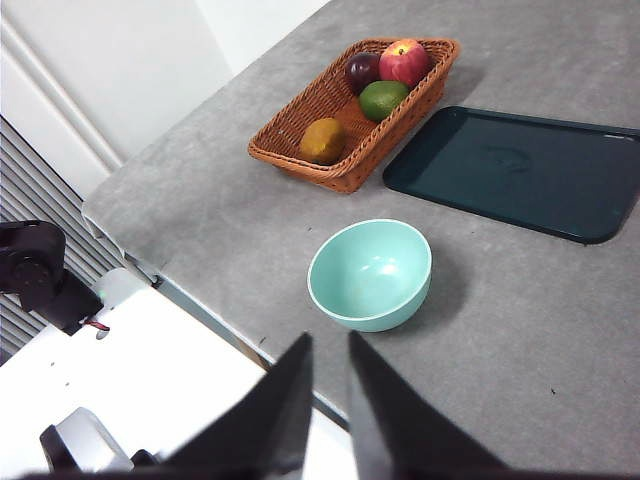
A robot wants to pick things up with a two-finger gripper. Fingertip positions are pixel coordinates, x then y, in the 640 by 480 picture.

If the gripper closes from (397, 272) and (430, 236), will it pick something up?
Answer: Yes

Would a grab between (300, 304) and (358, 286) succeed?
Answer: Yes

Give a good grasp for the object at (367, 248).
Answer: [[378, 279], [455, 253]]

